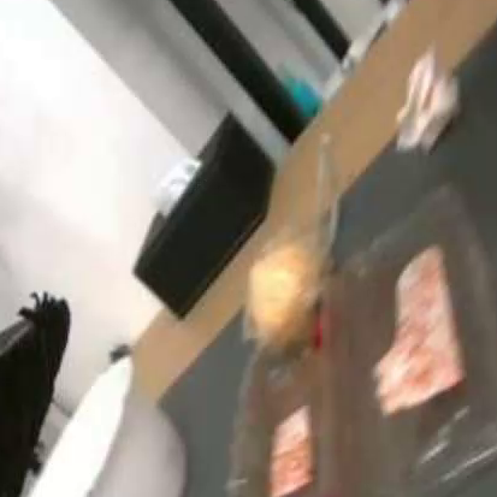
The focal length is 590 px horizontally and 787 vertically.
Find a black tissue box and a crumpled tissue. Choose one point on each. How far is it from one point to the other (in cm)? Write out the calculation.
Black tissue box: pixel (206, 217), depth ~ 83.4 cm
Crumpled tissue: pixel (424, 102), depth ~ 49.1 cm
Difference in the image plane ~ 22.0 cm
Depth difference = 83.4 - 49.1 = 34.3 cm
Distance = sqrt(difference in the image plane**2 + depth difference**2) = sqrt(22.0**2 + 34.3**2) = 40.7 cm
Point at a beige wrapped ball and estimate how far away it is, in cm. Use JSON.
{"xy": [283, 289], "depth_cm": 50.7}
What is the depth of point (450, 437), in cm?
32.5
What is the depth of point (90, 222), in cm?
99.8
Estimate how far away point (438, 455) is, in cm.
32.6
